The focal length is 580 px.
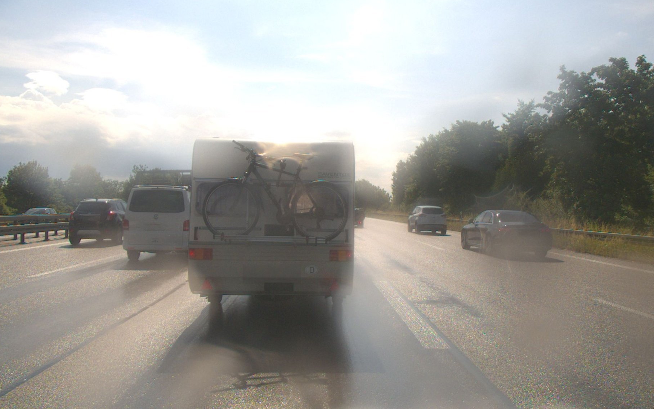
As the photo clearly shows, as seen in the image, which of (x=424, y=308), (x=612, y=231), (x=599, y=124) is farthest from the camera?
(x=599, y=124)

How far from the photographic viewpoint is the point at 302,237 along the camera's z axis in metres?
7.09

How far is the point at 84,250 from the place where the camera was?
19059 mm

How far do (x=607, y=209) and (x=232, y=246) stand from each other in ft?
80.9

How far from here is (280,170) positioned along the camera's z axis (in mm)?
7199

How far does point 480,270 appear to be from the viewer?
14.4m

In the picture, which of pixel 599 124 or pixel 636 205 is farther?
pixel 599 124

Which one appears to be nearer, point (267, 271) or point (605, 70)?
point (267, 271)

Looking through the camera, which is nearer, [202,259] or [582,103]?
[202,259]

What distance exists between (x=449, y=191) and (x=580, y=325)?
55079 mm

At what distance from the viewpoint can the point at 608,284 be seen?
1217 cm

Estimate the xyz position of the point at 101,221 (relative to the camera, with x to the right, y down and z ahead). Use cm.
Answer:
(-808, 58, 2084)

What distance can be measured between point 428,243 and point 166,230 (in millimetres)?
13560

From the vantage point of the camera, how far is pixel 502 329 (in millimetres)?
7389

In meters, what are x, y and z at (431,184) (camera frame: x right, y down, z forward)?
(12.19, -2.25, 67.63)

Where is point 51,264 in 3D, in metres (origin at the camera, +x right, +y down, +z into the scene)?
(-6.92, 1.43, 14.65)

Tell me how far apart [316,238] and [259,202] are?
806mm

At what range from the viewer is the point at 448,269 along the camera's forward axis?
47.8ft

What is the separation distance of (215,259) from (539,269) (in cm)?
1030

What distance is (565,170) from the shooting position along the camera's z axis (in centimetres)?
3048

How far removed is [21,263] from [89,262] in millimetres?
1695

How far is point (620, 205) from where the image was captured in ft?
88.0

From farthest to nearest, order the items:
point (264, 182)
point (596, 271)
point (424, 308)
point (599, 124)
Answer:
1. point (599, 124)
2. point (596, 271)
3. point (424, 308)
4. point (264, 182)
